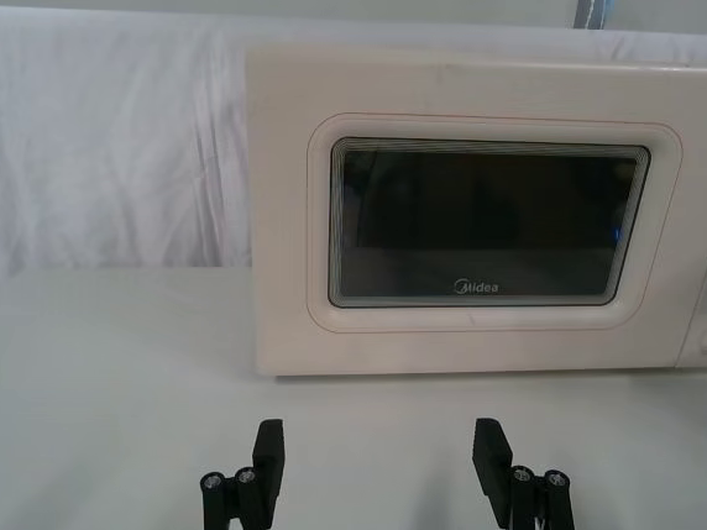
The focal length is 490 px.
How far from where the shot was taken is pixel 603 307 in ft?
1.293

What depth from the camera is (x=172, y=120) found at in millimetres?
635

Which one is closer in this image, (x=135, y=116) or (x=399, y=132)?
(x=399, y=132)

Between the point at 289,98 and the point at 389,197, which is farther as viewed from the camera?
the point at 389,197

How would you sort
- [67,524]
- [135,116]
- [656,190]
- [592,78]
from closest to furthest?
[67,524] < [592,78] < [656,190] < [135,116]

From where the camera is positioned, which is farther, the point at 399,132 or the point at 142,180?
the point at 142,180

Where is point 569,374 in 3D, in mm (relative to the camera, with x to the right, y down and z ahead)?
(184, 94, 418)

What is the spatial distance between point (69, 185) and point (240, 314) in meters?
0.336

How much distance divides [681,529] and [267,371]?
0.287m

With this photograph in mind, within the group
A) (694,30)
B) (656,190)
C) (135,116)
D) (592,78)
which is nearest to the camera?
(592,78)

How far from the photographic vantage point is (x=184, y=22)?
0.599 metres

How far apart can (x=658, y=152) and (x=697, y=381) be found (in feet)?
0.687

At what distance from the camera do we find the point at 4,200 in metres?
0.649

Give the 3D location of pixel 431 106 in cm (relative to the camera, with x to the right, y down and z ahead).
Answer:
(5.0, -10.1, 31.3)

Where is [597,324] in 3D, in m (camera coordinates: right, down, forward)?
(0.197, 0.048, 0.394)

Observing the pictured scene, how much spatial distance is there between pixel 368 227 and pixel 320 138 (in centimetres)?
7.2

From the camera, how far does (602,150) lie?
342 millimetres

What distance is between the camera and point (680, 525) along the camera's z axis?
0.287 meters

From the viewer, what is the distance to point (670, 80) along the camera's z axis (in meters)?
0.322

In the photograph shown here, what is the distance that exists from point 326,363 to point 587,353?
21.5 centimetres

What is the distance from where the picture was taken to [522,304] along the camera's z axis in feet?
1.275

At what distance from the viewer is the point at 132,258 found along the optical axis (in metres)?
0.695

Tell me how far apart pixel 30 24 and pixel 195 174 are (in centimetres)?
25.6
